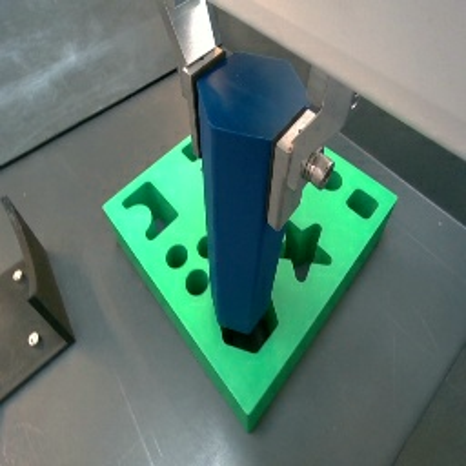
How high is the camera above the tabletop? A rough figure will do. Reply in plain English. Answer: It's 273 mm up.
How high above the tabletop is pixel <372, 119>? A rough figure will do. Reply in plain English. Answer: Its height is 35 mm.
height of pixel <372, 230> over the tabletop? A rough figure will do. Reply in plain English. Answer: It's 49 mm up.
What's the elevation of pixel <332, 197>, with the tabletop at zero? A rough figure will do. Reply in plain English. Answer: It's 49 mm up.
